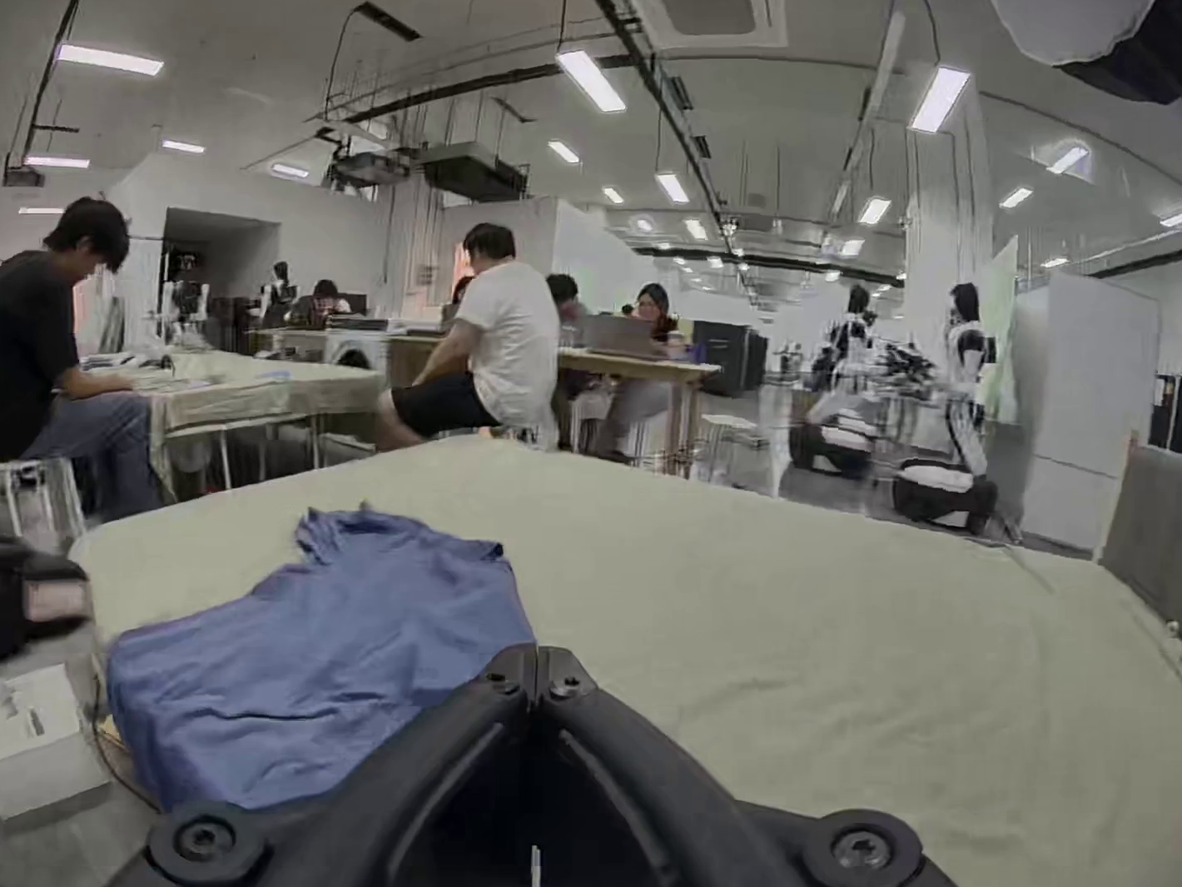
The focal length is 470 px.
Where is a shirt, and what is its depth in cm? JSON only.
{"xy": [509, 304], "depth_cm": 174.0}
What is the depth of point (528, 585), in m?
0.624
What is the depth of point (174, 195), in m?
4.510
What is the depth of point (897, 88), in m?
3.906
